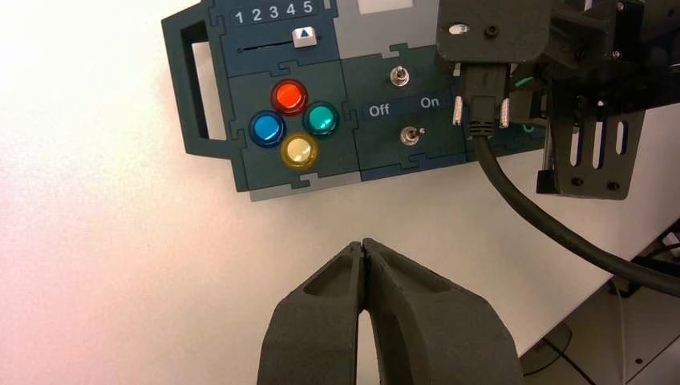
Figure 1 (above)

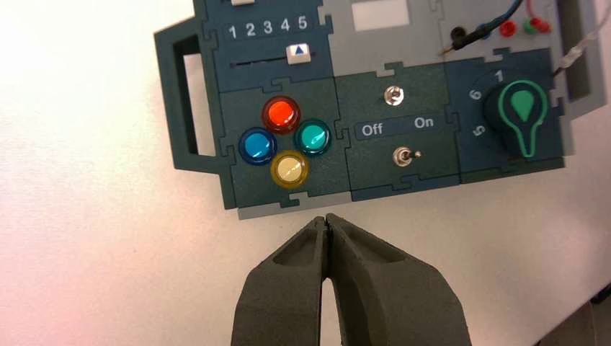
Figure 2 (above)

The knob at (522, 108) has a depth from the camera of 25.6 centimetres.
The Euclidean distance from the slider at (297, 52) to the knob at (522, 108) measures 19.1 centimetres.
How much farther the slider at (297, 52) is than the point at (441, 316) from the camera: 18.4 centimetres.
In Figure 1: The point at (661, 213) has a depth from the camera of 42.6 centimetres.
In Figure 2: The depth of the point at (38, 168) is 34.1 centimetres.
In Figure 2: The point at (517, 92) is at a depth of 25.5 centimetres.
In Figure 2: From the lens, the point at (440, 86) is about 27.3 centimetres away.
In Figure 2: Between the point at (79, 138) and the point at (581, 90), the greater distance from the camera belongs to the point at (79, 138).
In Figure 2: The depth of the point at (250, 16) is 26.4 centimetres.
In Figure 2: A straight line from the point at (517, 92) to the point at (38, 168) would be 48.1 centimetres long.
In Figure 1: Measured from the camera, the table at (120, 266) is 38.1 centimetres away.
